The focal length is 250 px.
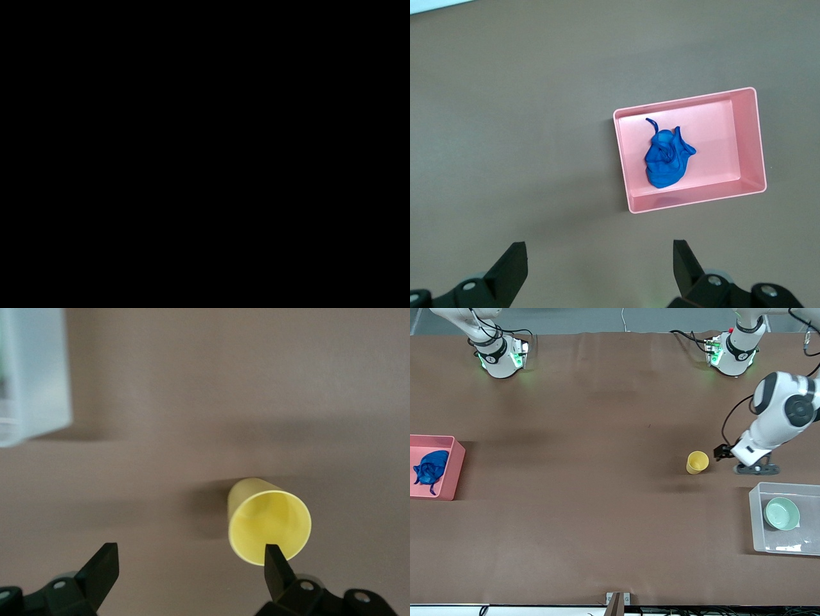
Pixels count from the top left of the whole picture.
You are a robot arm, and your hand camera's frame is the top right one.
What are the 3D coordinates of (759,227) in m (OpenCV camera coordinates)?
(0.389, 0.199, 0.670)

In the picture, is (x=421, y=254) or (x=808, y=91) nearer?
(x=808, y=91)

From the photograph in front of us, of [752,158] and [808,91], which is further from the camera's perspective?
[808,91]

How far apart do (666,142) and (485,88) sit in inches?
19.13

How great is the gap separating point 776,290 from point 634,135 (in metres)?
0.565

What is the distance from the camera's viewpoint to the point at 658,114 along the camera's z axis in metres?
0.642

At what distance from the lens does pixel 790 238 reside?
672mm

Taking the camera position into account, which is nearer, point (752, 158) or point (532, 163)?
point (752, 158)

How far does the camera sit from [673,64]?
62.7cm

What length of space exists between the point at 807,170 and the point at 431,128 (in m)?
1.004

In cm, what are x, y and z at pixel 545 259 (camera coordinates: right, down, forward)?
(-19.6, 28.8, 68.6)

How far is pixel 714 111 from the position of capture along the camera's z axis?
0.639 metres

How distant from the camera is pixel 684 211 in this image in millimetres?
668

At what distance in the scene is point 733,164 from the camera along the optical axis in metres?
0.654

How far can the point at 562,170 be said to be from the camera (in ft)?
2.163

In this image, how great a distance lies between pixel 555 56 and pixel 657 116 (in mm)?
301

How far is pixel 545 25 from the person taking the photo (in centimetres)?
62.0

